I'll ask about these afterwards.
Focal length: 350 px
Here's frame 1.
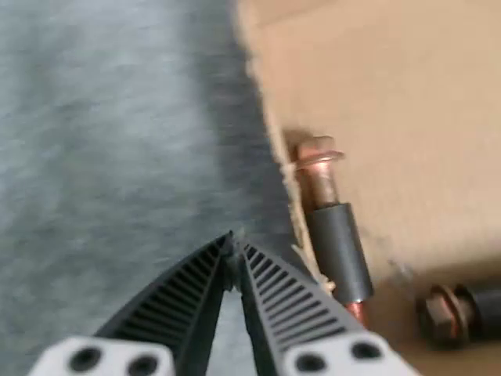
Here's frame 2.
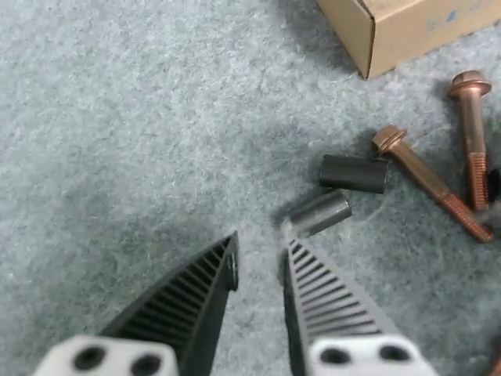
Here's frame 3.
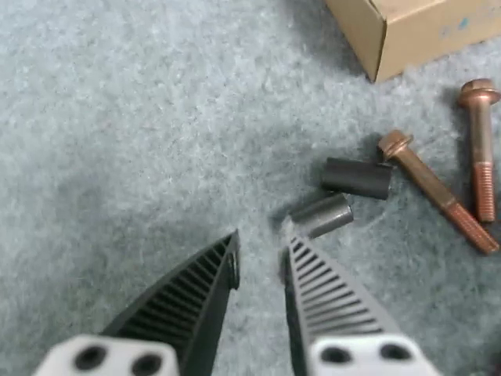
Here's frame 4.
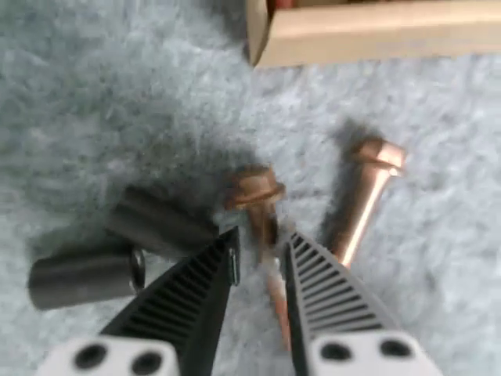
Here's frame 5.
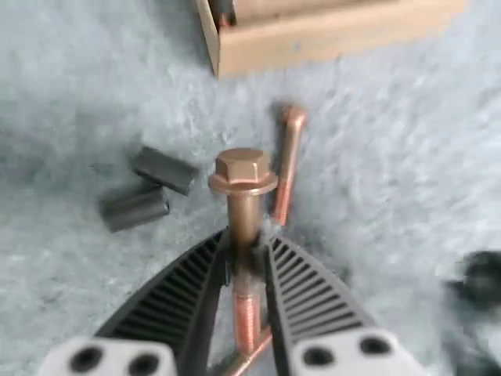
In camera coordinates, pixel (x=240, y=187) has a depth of 112 millimeters.
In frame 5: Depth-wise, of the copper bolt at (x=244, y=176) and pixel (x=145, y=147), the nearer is the copper bolt at (x=244, y=176).
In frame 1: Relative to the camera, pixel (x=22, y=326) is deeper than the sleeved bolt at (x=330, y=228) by 24 millimeters.
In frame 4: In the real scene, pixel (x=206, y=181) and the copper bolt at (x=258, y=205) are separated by 21 millimeters, point to point.
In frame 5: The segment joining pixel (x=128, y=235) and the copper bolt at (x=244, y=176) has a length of 120 millimeters.
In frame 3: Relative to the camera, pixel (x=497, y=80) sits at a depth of 195 millimeters.
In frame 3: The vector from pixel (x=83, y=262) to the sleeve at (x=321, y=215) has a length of 140 millimeters.
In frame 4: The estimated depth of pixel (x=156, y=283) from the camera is 101 millimeters.
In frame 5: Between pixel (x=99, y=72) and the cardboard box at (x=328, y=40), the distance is 135 millimeters.
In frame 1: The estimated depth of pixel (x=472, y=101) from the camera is 128 millimeters.
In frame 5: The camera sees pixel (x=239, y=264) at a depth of 127 millimeters.
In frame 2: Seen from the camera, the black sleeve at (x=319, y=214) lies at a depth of 180 millimeters.
